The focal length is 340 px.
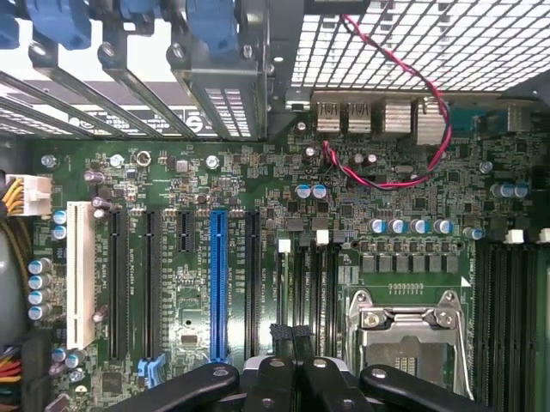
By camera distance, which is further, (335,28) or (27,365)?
(27,365)

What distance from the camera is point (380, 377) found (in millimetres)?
91

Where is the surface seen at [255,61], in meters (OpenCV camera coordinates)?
(-0.006, -0.044, 0.100)

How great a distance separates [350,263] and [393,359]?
6.5 cm

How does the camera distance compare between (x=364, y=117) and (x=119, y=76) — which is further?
(x=364, y=117)

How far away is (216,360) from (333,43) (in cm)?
17.8

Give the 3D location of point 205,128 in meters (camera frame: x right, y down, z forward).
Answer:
(-0.036, -0.043, 0.179)

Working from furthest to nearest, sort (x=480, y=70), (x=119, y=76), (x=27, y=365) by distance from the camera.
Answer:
(x=27, y=365) > (x=480, y=70) > (x=119, y=76)

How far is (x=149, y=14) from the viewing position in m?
0.09

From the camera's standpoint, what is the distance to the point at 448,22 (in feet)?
0.35

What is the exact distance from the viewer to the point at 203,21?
0.09 m

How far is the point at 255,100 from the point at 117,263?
13.4 centimetres

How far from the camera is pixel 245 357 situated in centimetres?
20.6

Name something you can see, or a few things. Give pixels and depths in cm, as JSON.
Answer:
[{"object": "motherboard", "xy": [171, 180], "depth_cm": 20.8}]

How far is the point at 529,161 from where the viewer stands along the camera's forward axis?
0.21 m

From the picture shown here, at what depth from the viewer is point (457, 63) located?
0.14m

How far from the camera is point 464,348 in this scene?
0.21m

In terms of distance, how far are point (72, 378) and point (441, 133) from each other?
0.854ft
